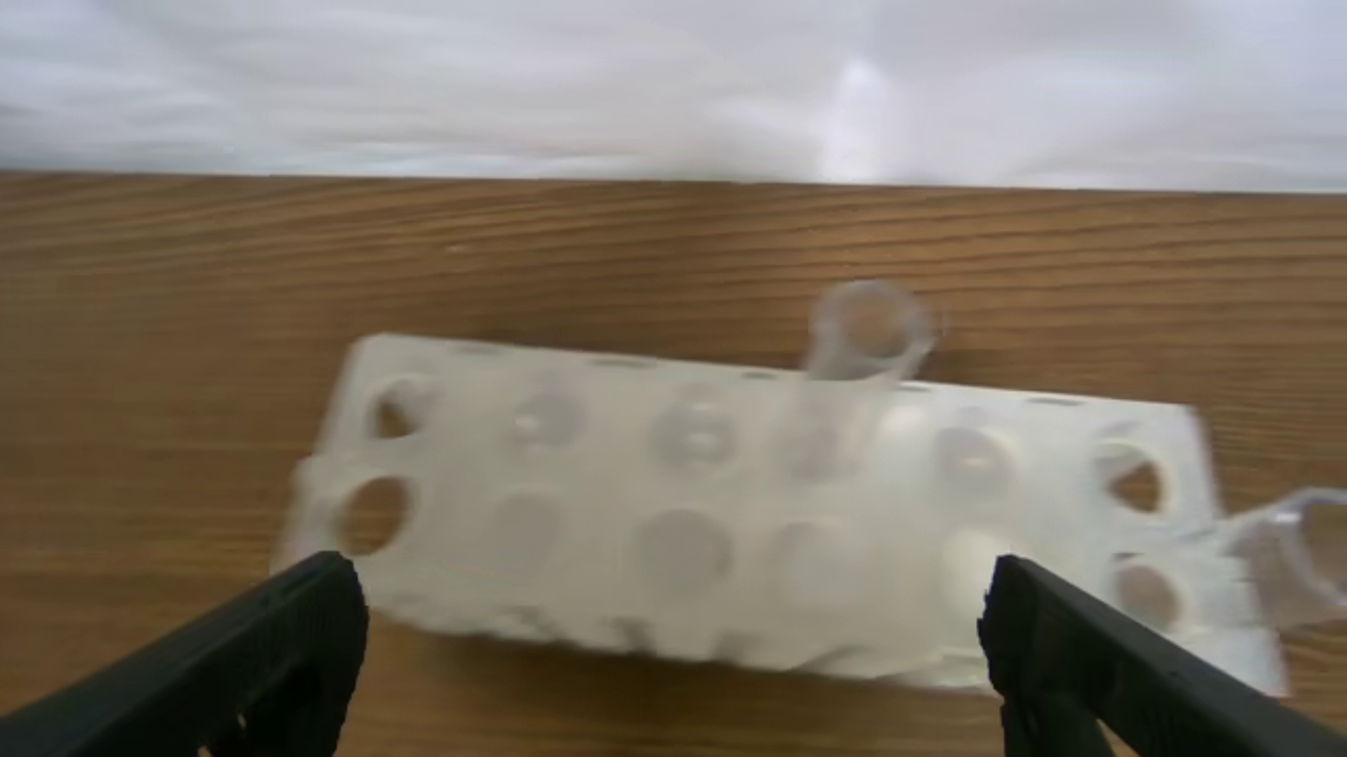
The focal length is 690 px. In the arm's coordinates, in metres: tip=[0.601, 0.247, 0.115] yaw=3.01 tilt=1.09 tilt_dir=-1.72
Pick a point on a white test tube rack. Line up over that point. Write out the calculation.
White test tube rack: at (737, 516)
Where the gripper would land: (683, 630)
Error right in the picture: about 0.010 m
Error up in the picture: about 0.023 m
Picture right, in the arm's axes = (cos(yaw), sin(yaw)) = (cos(3.01), sin(3.01)) = (-0.991, 0.131)
Picture up, in the arm's axes = (-sin(yaw), cos(yaw)) = (-0.131, -0.991)
Move = error right * picture right + error up * picture up = 0.010 * (-0.991, 0.131) + 0.023 * (-0.131, -0.991) = (-0.013, -0.021) m
Target = tip + move = (0.601, 0.247) + (-0.013, -0.021) = (0.588, 0.226) m
Distance to move = sqrt((-0.013)^2 + (-0.021)^2) = 0.025 m
Lined up to begin with (within 0.02 m)? 0.025 >= 0.02, so no
